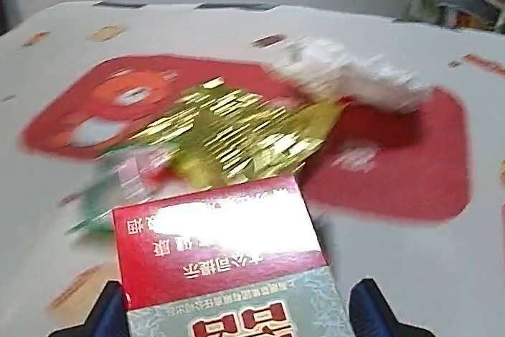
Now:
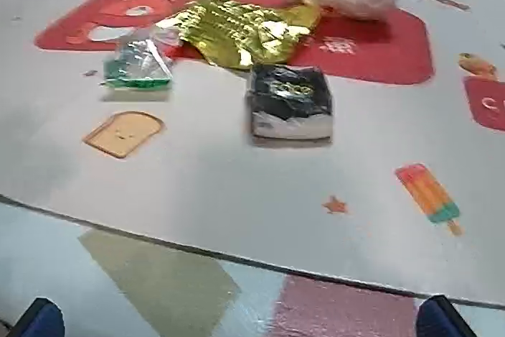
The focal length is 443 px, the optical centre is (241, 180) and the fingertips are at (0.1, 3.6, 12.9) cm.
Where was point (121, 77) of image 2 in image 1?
[94, 217]
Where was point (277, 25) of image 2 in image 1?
[282, 140]
